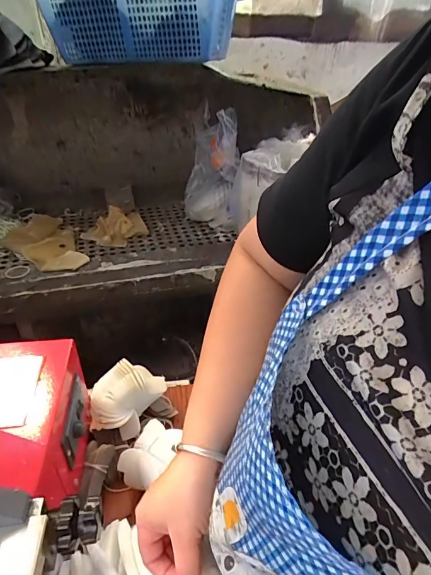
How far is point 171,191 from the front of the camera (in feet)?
4.019

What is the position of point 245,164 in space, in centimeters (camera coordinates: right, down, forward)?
(6.2, -25.2, 76.9)

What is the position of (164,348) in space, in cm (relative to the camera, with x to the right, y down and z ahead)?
(-16.4, 19.6, 119.2)

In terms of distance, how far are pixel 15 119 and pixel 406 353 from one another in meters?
1.149

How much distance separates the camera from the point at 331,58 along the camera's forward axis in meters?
2.411

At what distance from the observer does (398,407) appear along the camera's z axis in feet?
0.571

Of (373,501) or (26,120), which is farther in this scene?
(26,120)

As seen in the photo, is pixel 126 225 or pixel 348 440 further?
pixel 126 225

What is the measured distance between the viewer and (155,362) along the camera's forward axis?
1161 millimetres

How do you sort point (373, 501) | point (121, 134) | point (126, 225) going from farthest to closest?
point (121, 134)
point (126, 225)
point (373, 501)

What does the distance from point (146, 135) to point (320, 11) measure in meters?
1.784

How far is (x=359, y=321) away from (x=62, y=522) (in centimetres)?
30.8

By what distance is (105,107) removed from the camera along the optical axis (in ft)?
3.304

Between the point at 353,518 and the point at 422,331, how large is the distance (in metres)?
0.096

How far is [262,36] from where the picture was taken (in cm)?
228.0

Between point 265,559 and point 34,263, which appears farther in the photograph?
point 34,263

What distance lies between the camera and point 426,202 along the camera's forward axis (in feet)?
0.602

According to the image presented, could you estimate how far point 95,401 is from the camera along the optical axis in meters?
0.559

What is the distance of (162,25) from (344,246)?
0.706 m

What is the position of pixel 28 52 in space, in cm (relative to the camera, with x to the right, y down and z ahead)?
(-35.9, -45.3, 71.9)

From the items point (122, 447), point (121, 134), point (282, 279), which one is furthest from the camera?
point (121, 134)

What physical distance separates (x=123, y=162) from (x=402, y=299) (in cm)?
105.9

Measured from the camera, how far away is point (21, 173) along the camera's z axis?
103.9 centimetres
